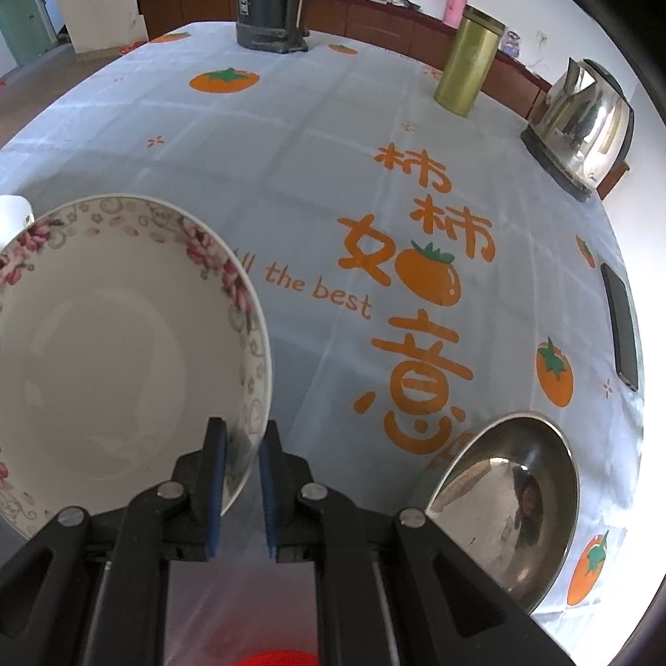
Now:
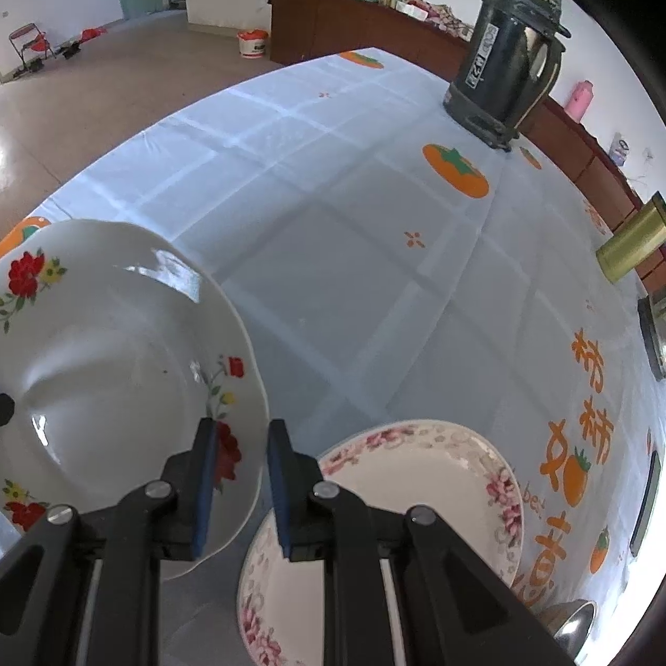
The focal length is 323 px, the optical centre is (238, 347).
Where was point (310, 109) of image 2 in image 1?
[102, 95]
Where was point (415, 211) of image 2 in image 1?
[162, 123]
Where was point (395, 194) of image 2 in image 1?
[146, 121]
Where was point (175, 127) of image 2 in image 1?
[10, 149]
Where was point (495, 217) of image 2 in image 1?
[258, 97]
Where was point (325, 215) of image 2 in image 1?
[85, 158]
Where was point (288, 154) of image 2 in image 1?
[72, 133]
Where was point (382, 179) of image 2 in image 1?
[139, 116]
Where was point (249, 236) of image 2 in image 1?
[35, 193]
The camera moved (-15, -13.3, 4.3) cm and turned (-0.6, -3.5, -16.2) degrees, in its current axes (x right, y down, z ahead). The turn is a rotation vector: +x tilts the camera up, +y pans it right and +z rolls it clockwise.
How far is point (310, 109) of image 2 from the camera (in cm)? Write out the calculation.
Match in image 1: (102, 95)
Lens distortion: too large to triangulate
Depth: about 28.8 cm
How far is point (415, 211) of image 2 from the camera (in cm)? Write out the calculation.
Match in image 1: (162, 123)
Lens distortion: too large to triangulate
Depth: about 23.4 cm
